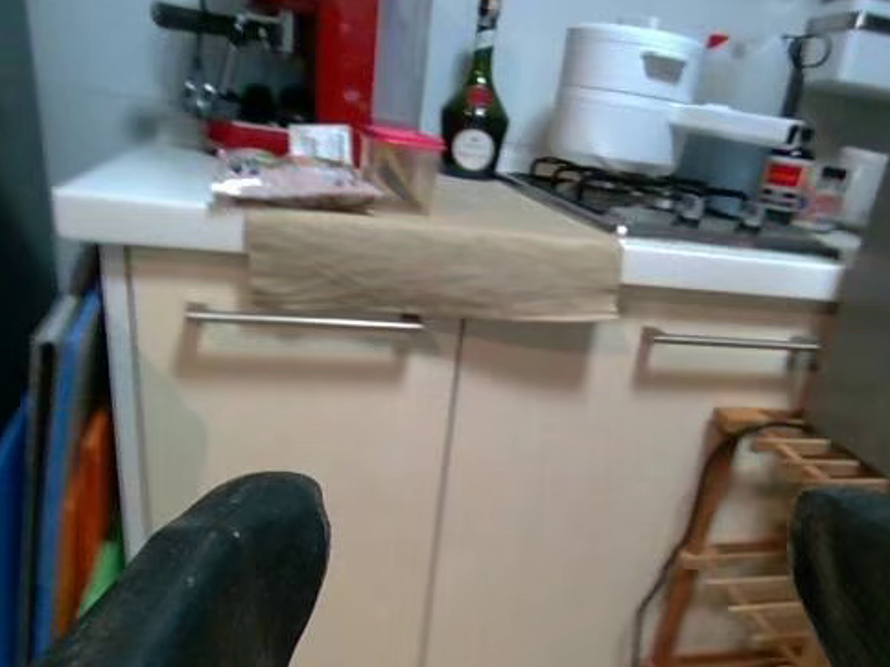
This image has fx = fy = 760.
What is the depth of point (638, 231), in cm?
76.6
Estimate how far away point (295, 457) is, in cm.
72.2
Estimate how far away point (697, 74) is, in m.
0.964
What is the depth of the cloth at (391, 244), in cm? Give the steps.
True size ≈ 32.8 cm
Opposite edges: (245, 238), (619, 254)
Size in the image = sqrt((619 - 245)^2 + (254 - 238)^2) = 374 px
Depth = focal length * true size / size in the image = 760 * 32.8 / 374 = 66.7 cm
